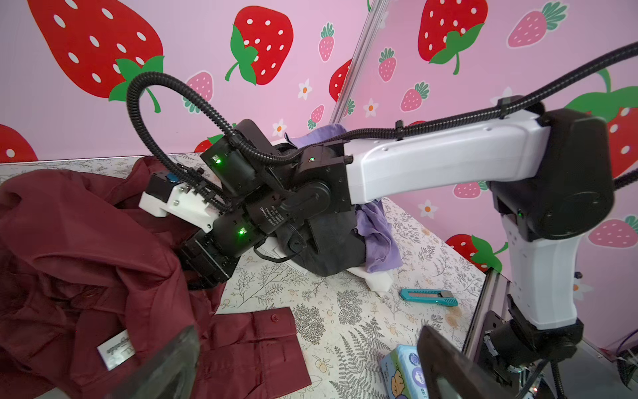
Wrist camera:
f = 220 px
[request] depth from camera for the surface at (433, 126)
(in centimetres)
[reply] 20.8 cm.
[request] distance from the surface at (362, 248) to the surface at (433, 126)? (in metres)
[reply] 0.255 m.
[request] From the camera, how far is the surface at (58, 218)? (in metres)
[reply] 0.199 m.
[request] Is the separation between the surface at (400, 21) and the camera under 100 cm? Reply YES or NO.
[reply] YES.
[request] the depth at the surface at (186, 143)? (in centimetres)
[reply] 58.9 cm.
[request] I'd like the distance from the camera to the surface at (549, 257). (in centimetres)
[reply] 26.2 cm.
